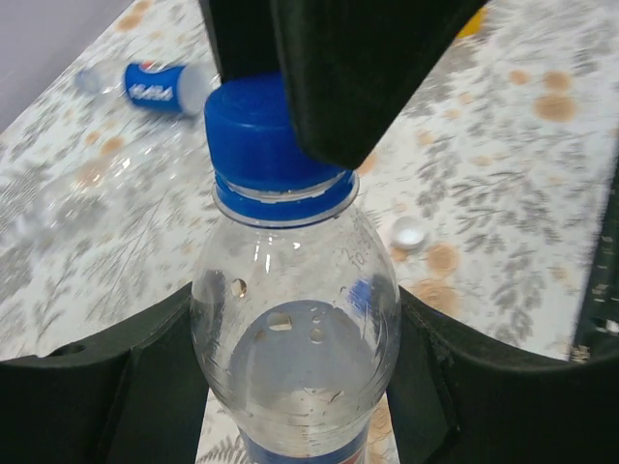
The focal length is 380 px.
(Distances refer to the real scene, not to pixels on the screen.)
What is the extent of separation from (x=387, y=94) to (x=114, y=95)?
21.15 inches

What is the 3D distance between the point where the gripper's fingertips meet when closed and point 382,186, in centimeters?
26.4

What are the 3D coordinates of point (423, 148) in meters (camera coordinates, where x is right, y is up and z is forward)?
(0.129, 0.093, 0.404)

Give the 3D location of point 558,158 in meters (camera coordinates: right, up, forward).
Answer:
(0.258, 0.078, 0.376)

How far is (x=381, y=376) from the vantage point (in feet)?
0.344

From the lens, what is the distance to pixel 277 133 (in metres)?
0.065

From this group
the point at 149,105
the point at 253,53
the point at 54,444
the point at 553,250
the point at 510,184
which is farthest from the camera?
the point at 149,105

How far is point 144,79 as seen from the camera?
43.4 centimetres

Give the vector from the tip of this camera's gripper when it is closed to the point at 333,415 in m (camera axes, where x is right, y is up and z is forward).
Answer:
(0.010, -0.029, -0.050)

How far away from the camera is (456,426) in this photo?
0.069 meters

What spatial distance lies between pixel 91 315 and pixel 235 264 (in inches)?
13.73

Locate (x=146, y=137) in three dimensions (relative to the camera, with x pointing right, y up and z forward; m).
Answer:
(-0.193, 0.122, 0.469)

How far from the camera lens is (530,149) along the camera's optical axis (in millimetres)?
386

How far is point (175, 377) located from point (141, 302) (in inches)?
11.82

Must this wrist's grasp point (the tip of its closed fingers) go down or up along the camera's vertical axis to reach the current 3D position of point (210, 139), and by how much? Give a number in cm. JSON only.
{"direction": "up", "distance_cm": 3.6}

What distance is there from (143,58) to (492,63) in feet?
1.541

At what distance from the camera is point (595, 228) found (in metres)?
0.339

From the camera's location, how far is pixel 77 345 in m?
0.078

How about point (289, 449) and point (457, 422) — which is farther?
point (289, 449)

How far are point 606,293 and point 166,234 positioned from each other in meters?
0.413

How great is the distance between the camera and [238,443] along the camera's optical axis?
0.300 meters

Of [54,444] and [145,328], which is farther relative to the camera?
[145,328]

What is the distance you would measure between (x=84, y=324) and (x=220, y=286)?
34.2cm

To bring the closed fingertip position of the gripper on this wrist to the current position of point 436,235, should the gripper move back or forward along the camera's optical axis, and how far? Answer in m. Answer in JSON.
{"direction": "forward", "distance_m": 0.208}

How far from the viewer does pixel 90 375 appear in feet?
0.191

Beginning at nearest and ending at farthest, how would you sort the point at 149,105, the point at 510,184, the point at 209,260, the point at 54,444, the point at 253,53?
the point at 54,444, the point at 253,53, the point at 209,260, the point at 510,184, the point at 149,105
